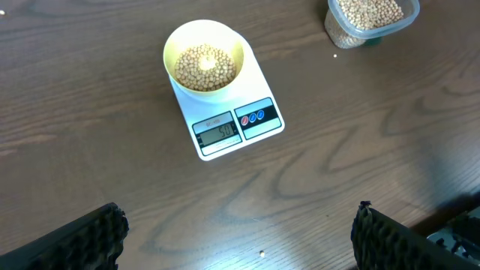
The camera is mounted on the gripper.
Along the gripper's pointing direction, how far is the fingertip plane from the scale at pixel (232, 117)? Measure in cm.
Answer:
30.1 cm
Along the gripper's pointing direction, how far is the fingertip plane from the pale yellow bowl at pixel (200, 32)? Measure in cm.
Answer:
34.0 cm
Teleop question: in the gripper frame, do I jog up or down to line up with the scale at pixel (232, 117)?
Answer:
down
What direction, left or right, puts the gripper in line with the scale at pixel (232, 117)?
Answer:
left
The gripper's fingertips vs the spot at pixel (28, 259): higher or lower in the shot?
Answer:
higher
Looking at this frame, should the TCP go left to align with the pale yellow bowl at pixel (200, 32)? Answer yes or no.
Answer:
yes
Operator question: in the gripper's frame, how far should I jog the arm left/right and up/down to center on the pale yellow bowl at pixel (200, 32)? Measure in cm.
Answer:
left 6.5 cm, then up 4.9 cm
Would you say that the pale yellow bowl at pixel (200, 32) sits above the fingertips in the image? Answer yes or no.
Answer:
yes
